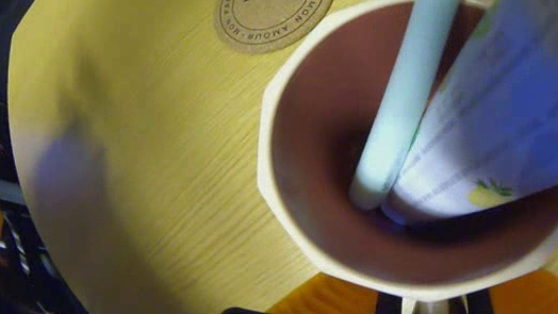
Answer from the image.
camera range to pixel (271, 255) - 18.4 centimeters
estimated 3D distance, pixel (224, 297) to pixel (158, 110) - 14.5 centimeters
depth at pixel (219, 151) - 20.7 centimeters
